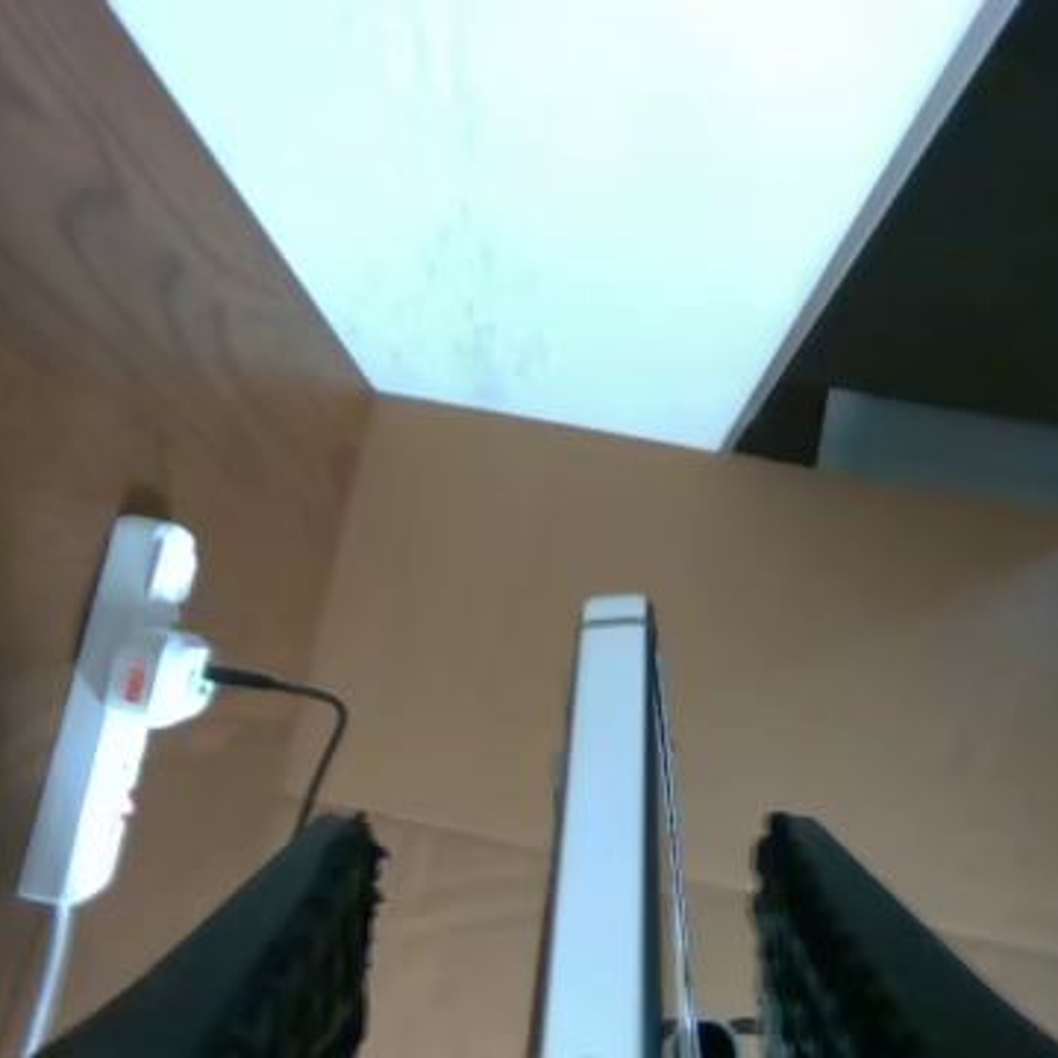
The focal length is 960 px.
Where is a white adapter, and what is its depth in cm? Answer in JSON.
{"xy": [139, 677], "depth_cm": 48.1}
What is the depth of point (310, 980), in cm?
7.9
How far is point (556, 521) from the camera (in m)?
0.953
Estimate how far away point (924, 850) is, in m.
0.871
